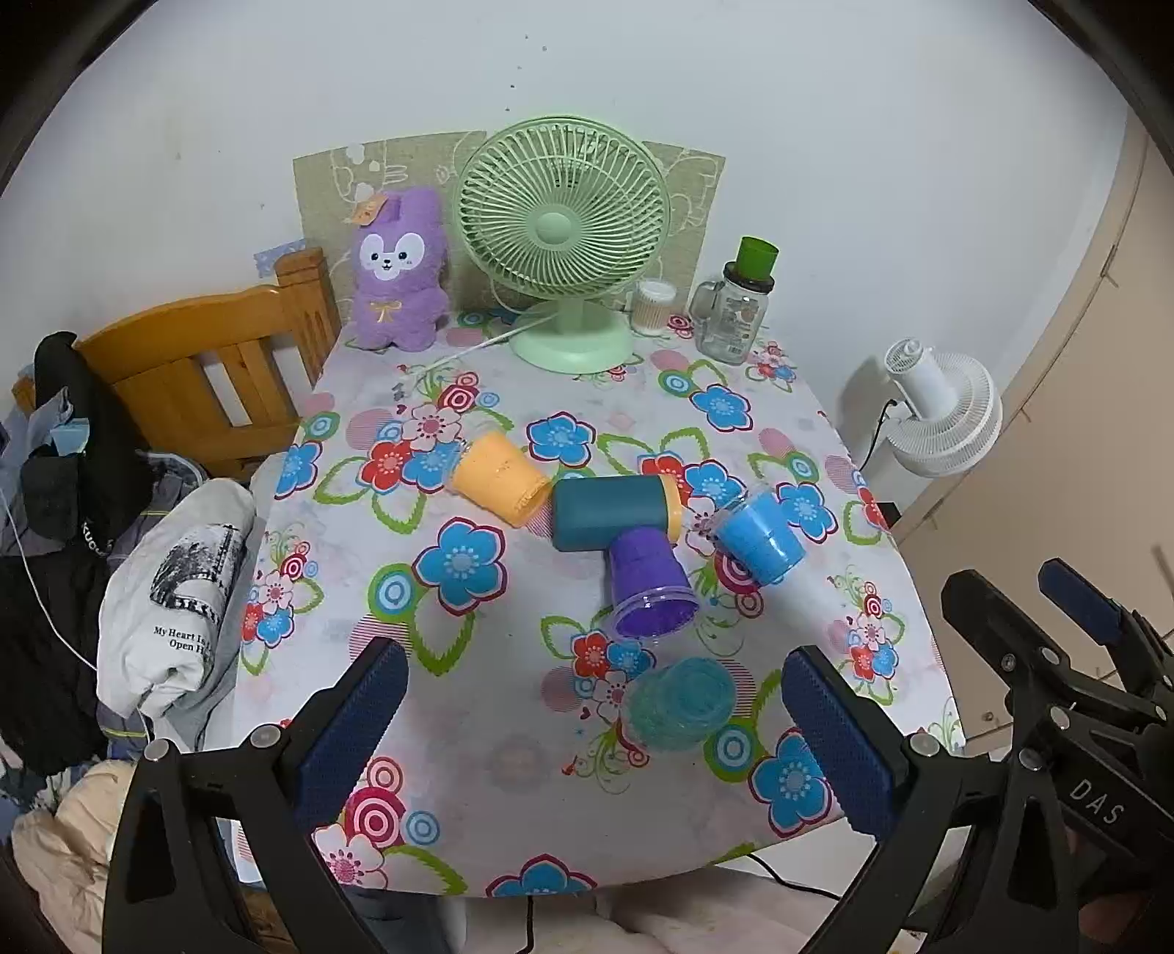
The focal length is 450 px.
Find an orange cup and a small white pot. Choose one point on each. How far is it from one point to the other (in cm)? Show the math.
Orange cup: at (501, 478), depth ~ 38.2 cm
Small white pot: at (652, 307), depth ~ 59.7 cm
Difference in the image plane ~ 31.2 cm
Depth difference = 59.7 - 38.2 = 21.5 cm
Distance = sqrt(difference in the image plane**2 + depth difference**2) = sqrt(31.2**2 + 21.5**2) = 37.9 cm
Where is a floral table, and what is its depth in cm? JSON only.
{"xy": [513, 734], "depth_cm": 31.1}
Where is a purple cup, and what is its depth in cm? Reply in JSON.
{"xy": [650, 587], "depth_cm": 32.2}
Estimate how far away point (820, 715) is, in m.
0.08
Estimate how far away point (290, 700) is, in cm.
29.2
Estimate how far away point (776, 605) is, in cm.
39.9
